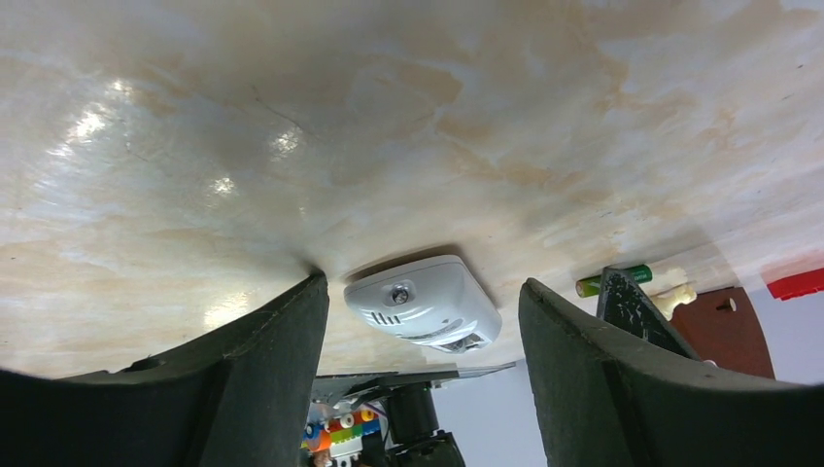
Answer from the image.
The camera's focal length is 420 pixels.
Prompt: How far laterally do the gripper fingers have to travel to be aligned with the green battery @ [588, 286]? (in m)
Response: It's 0.099 m to the right.

Prompt: Report the distance the green battery @ [588, 286] lies ahead of the fingertips along the gripper's heading. (in m)
Response: Estimated 0.054 m.

